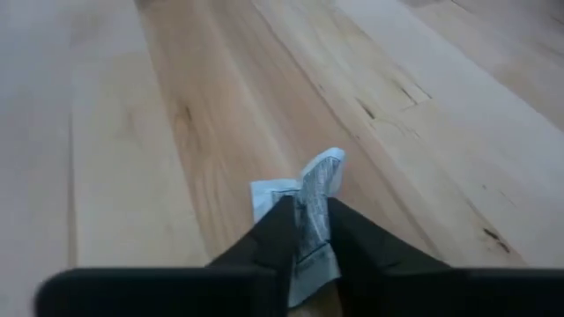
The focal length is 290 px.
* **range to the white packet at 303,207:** 10 cm
